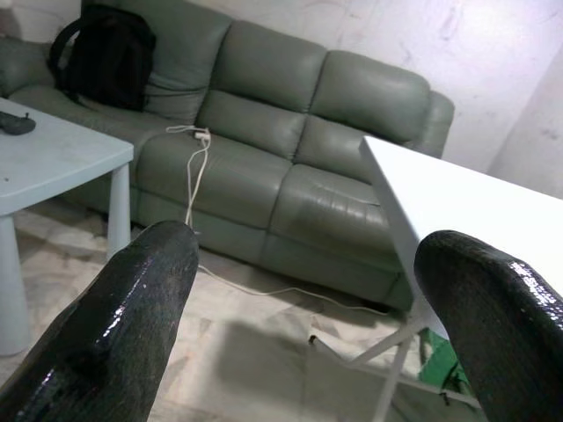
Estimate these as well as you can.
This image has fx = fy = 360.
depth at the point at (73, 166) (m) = 0.878
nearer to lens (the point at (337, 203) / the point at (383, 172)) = point at (383, 172)
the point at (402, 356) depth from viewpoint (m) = 0.819
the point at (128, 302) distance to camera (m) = 0.062
